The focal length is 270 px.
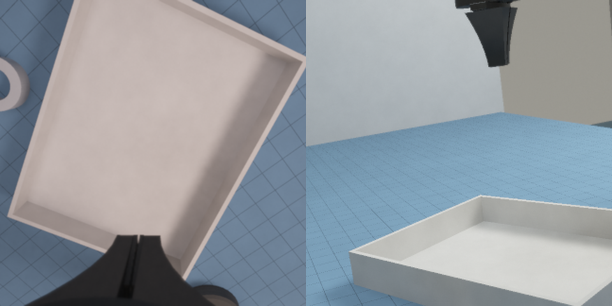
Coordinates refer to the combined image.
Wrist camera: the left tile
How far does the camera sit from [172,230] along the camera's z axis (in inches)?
13.13

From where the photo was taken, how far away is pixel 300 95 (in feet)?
0.937

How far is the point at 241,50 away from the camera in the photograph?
10.73 inches

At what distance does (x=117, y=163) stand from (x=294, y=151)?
7.85 inches

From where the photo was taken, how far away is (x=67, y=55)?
26.2 centimetres

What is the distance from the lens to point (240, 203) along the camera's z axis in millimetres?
323

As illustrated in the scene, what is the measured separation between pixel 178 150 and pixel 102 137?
0.084 meters

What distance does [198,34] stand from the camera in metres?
0.270

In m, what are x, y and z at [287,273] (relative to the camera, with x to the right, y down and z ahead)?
(0.173, 0.156, 0.349)

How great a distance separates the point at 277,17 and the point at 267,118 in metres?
0.099

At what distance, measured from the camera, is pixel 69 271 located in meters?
0.360

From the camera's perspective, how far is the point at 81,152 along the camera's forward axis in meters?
0.309

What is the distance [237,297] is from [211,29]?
33.2 centimetres

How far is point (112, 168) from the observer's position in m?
0.313

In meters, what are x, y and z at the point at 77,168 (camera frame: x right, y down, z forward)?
(-0.086, 0.018, 0.315)

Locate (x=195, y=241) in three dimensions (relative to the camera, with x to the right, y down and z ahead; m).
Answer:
(0.050, 0.103, 0.318)
